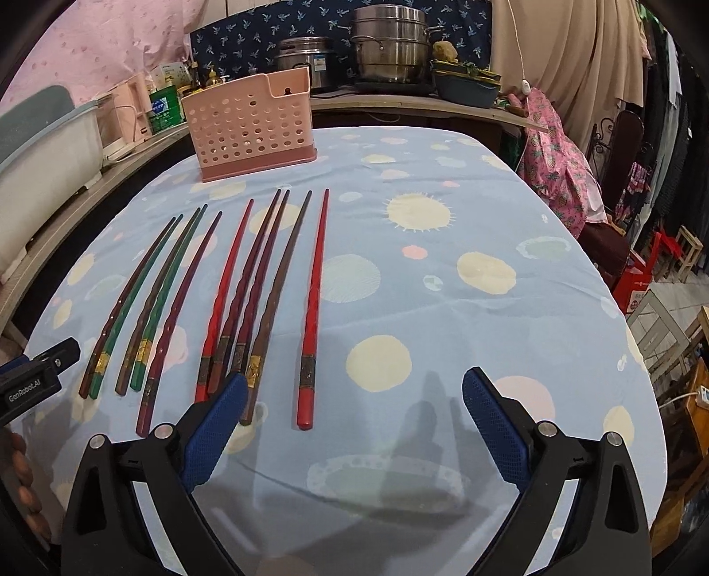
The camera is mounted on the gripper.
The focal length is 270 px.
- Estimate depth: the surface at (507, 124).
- 27 in from the camera.
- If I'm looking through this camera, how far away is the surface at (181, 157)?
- About 23 in.
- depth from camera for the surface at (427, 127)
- Roughly 29 in from the viewpoint.
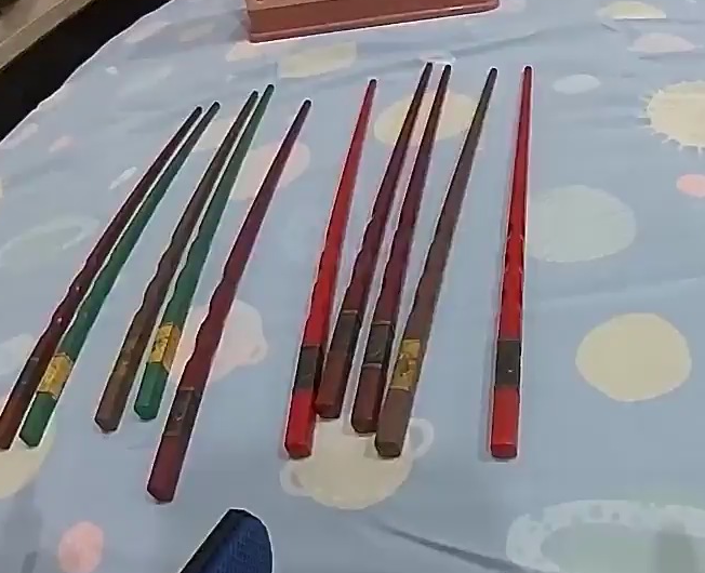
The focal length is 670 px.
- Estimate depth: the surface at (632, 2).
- 16 in from the camera.
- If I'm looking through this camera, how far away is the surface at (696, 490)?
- About 6 in.
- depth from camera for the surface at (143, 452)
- Roughly 8 in from the viewpoint.
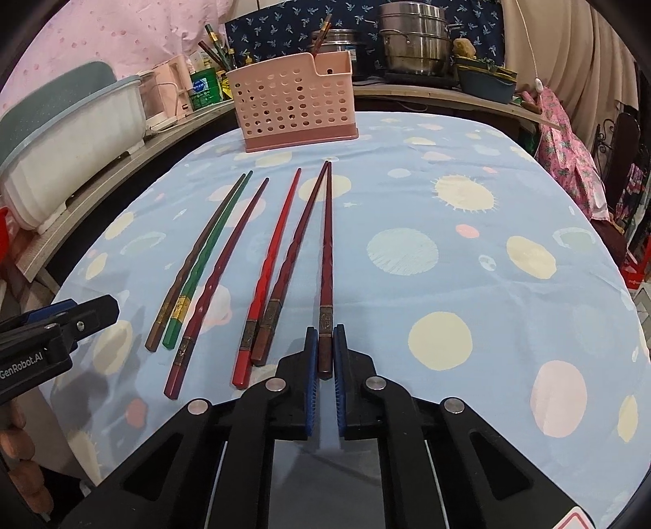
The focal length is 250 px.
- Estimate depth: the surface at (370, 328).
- 5 in from the camera.
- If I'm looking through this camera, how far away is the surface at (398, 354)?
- About 5 in.
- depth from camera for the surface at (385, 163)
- Roughly 10 in from the viewpoint.
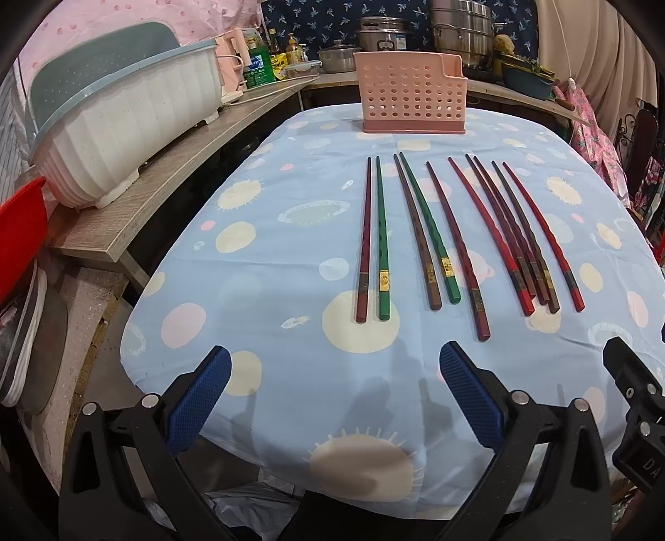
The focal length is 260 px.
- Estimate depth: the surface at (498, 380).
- 3 in from the camera.
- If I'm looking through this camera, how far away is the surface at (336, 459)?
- About 5 in.
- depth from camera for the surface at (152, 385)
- Roughly 6 in from the viewpoint.
